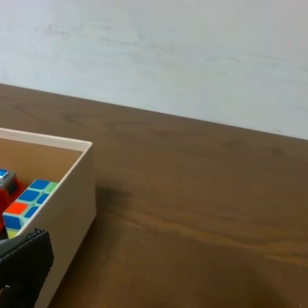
How far ahead of the fingertips is the puzzle cube at pixel [28, 201], measured along the gripper's pointing direction?
A) 0.075 m B) 0.573 m C) 0.148 m D) 0.291 m
C) 0.148 m

How far laterally do the gripper fingers have to travel to be aligned with the puzzle cube at pixel [28, 201]?
A) left 0.145 m B) right 0.145 m
A) left 0.145 m

What lateral offset do the fingertips have to make up to be aligned with the container at pixel [71, 205]?
A) right 0.101 m B) left 0.101 m
B) left 0.101 m

What is the projected distance from the fingertips to the container at pixel [71, 205] along the approach direction?
A) 0.320 m B) 0.141 m C) 0.213 m
B) 0.141 m

